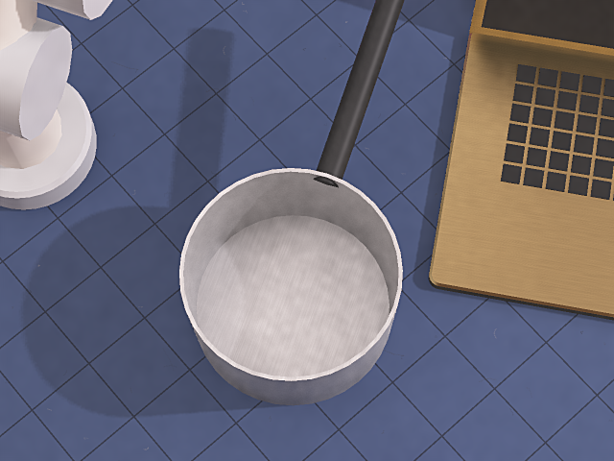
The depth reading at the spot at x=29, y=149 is one hundred eleven centimetres.
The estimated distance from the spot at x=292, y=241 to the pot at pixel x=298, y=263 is two centimetres.
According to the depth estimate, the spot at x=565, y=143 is one hundred seventeen centimetres from the camera.
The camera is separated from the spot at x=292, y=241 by one hundred fifteen centimetres.
